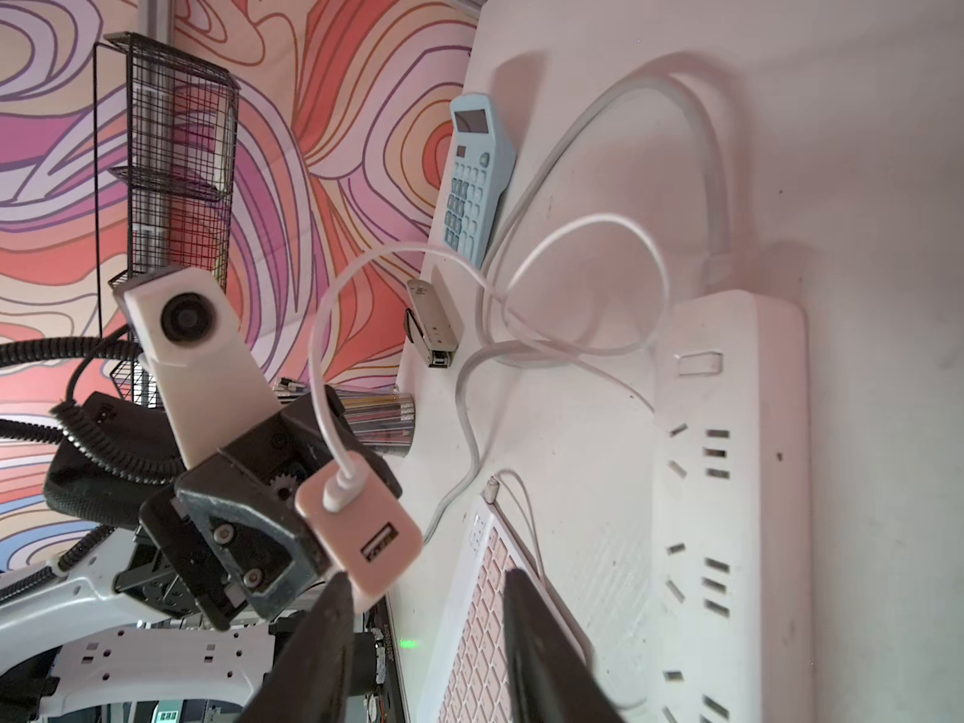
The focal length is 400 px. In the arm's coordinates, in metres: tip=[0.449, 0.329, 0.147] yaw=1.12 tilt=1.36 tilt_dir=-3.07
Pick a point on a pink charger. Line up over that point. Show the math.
Pink charger: pixel (366, 532)
Where the gripper would land: (738, 603)
Offset right in the image: about -0.042 m
Offset up in the image: about 0.018 m
Image right, in the arm's axes = (cos(yaw), sin(yaw)) = (cos(1.12), sin(1.12)) = (0.436, 0.900)
Image up, in the arm's axes = (-sin(yaw), cos(yaw)) = (-0.900, 0.436)
Move = offset right * image right + offset up * image up = -0.042 * (0.436, 0.900) + 0.018 * (-0.900, 0.436) = (-0.035, -0.030) m
Goal = tip + move = (0.449, 0.329) + (-0.035, -0.030) = (0.414, 0.299) m
Distance to move = sqrt((-0.035)^2 + (-0.030)^2) = 0.046 m
Lined up to begin with (within 0.02 m)? 0.046 >= 0.02, so no
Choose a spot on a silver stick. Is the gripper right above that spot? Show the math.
Silver stick: pixel (433, 319)
Where the gripper would land: (738, 603)
Offset right in the image: about -0.256 m
Offset up in the image: about 0.281 m
Image right, in the arm's axes = (cos(yaw), sin(yaw)) = (cos(1.12), sin(1.12)) = (0.436, 0.900)
Image up, in the arm's axes = (-sin(yaw), cos(yaw)) = (-0.900, 0.436)
Move = offset right * image right + offset up * image up = -0.256 * (0.436, 0.900) + 0.281 * (-0.900, 0.436) = (-0.365, -0.108) m
Goal = tip + move = (0.449, 0.329) + (-0.365, -0.108) = (0.084, 0.221) m
Distance to move = sqrt((-0.365)^2 + (-0.108)^2) = 0.381 m
Lined up (within 0.02 m)? 0.381 >= 0.02, so no
